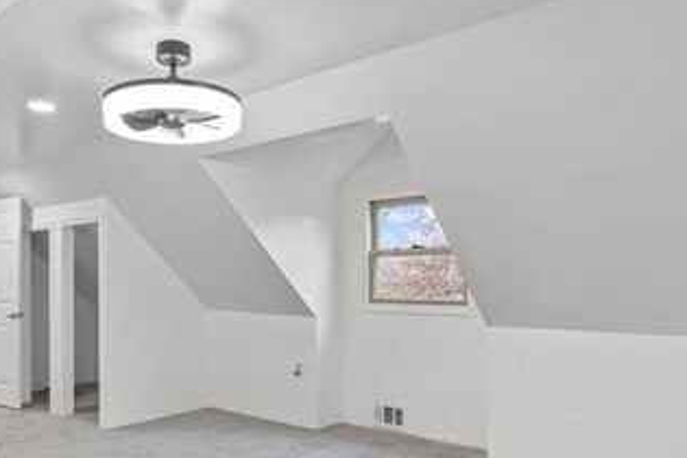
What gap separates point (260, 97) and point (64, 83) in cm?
112

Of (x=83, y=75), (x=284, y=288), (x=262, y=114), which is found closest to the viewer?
(x=83, y=75)

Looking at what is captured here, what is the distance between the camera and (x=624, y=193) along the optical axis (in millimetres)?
3166

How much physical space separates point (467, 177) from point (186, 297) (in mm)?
3299

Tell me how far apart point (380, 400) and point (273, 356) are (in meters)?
1.03

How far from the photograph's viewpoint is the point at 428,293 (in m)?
4.83

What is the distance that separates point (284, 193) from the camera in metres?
4.81

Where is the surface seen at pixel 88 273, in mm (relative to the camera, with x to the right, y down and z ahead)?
(-3063, 535, 6787)

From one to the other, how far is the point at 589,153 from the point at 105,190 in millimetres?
3714

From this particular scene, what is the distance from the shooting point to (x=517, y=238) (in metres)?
3.59

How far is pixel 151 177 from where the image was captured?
4563 millimetres

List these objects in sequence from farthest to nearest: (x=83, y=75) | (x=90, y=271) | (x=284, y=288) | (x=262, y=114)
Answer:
1. (x=90, y=271)
2. (x=284, y=288)
3. (x=262, y=114)
4. (x=83, y=75)

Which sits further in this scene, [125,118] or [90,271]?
[90,271]

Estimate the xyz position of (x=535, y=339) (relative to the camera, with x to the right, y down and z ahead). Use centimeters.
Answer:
(122, 74, 403)

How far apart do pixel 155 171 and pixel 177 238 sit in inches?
31.4

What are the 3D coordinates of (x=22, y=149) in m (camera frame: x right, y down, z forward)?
(-2.57, -0.63, 4.59)

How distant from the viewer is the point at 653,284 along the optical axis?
11.4ft

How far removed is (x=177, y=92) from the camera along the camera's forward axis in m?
2.50

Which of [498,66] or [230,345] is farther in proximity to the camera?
[230,345]

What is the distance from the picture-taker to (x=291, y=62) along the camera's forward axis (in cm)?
321

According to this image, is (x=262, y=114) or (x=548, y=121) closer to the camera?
(x=548, y=121)

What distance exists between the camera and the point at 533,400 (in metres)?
3.96

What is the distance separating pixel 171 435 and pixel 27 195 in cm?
280
